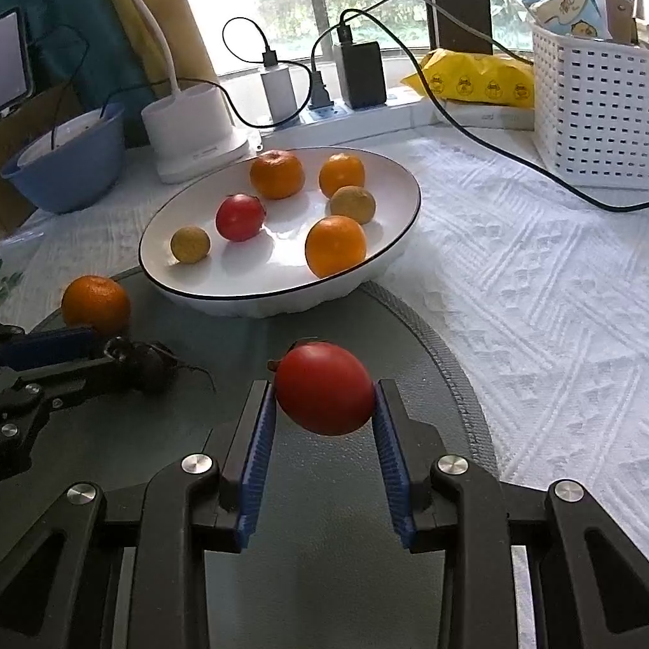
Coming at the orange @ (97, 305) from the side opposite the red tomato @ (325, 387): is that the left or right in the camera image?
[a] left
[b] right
[a] left
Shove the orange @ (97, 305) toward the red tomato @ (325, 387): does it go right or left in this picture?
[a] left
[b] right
[b] right
